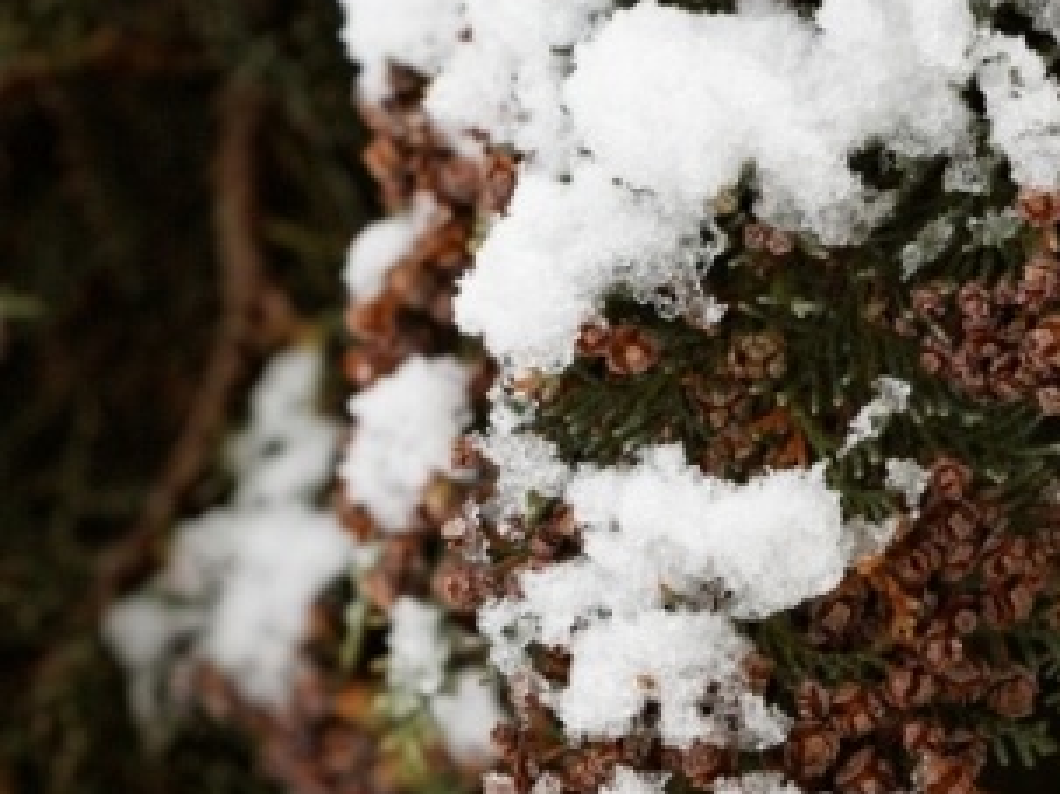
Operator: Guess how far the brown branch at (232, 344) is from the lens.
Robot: approximately 65.6 centimetres
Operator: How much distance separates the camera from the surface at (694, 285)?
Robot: approximately 46.5 centimetres
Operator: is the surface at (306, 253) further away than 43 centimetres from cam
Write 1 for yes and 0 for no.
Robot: 1
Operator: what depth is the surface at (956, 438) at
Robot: approximately 47.0 centimetres
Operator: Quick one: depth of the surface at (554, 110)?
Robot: approximately 48.0 centimetres
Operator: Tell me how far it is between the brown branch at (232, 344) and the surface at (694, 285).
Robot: approximately 20.7 centimetres
